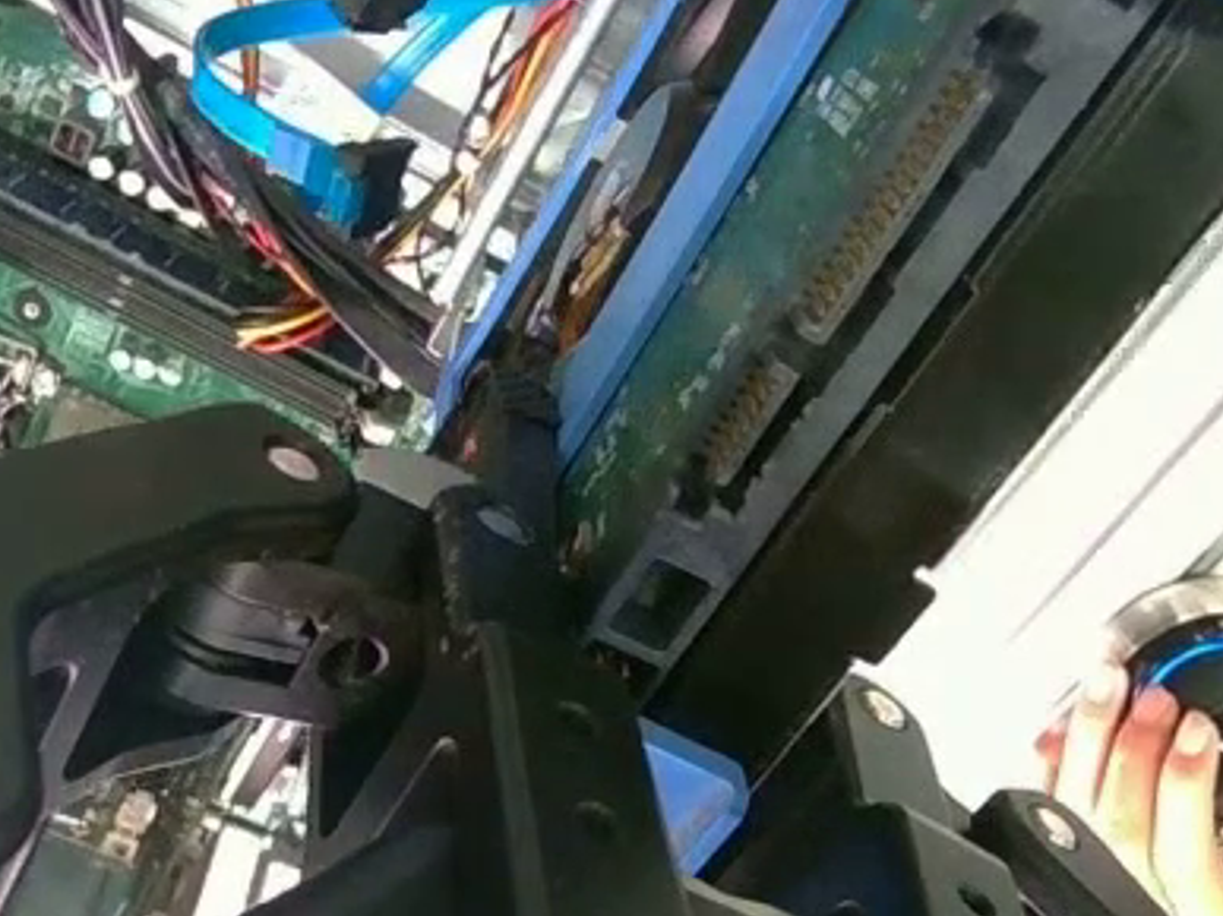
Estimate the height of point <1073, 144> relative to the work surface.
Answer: 11.2 in
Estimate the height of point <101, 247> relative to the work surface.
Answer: 1.3 in
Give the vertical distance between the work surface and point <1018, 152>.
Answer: 11.1 in
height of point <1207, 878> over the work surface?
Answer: 2.9 in
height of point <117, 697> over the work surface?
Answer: 11.9 in
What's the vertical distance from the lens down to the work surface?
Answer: 15.0 in
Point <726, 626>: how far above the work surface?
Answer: 11.2 in
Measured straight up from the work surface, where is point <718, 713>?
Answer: 11.2 in
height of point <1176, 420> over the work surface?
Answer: 0.0 in
